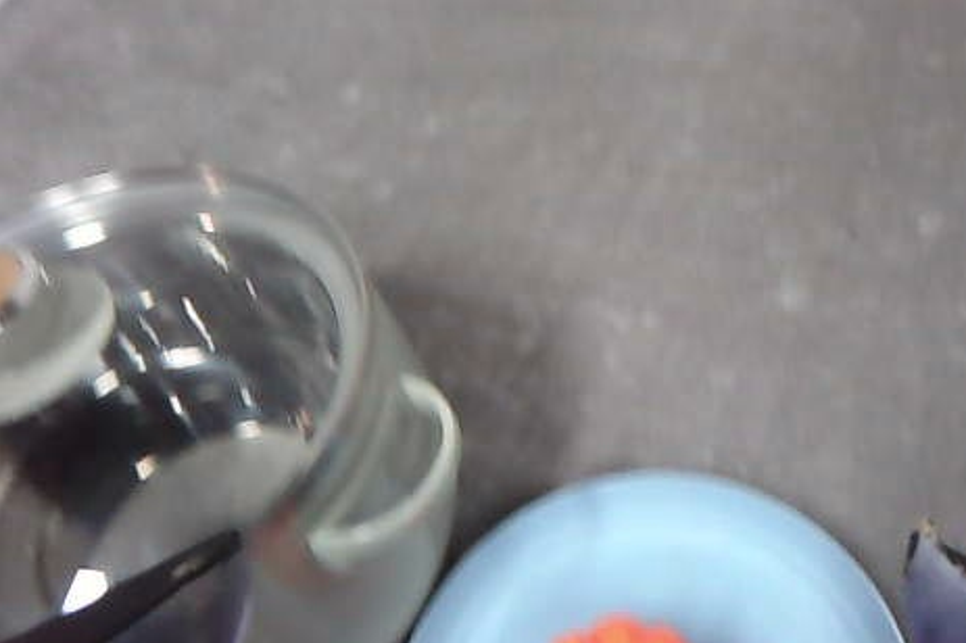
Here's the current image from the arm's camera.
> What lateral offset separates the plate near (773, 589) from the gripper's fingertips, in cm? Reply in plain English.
The left-right offset of the plate near (773, 589) with respect to the end effector is 8.2 cm to the right.
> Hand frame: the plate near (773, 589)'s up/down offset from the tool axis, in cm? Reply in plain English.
In the wrist camera image, the vertical offset of the plate near (773, 589) from the gripper's pointing line is 15.6 cm down.
